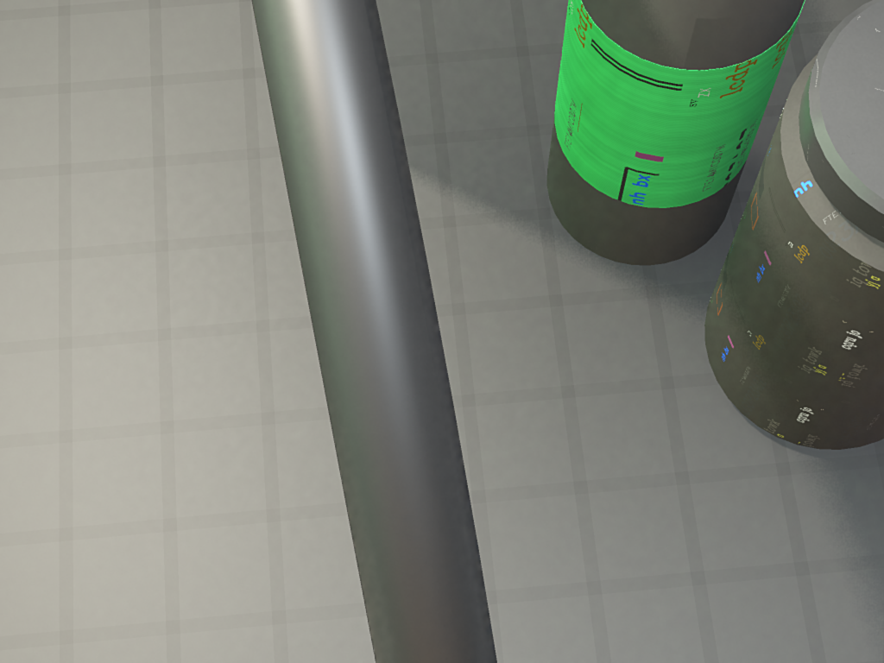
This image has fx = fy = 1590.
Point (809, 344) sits 16 inches from the camera.
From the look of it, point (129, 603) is 18 inches from the camera.
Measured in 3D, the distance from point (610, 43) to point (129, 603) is 8 inches.
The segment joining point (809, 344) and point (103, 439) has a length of 8 inches.
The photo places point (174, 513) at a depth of 19 inches.
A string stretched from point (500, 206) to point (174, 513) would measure 6 inches.
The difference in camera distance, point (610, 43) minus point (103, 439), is -3 inches.
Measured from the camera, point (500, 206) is 20 inches away.
